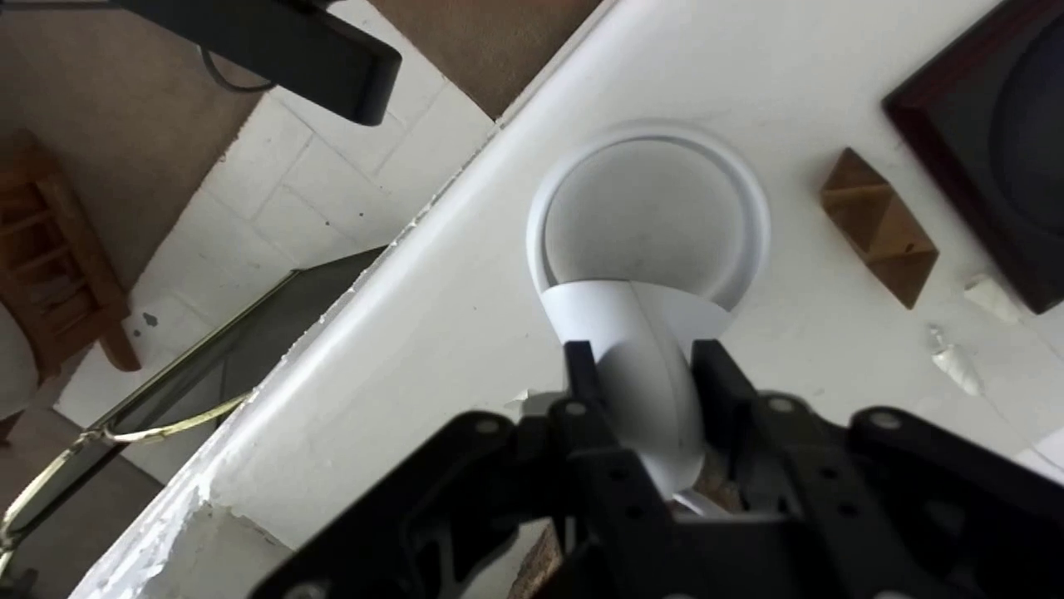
(1) Estimate the physical length of the wood block from the picture. Measure in inches. Number only.
Solution: 2
(2) For the console and the wood block, which is farther from the camera?
Solution: wood block
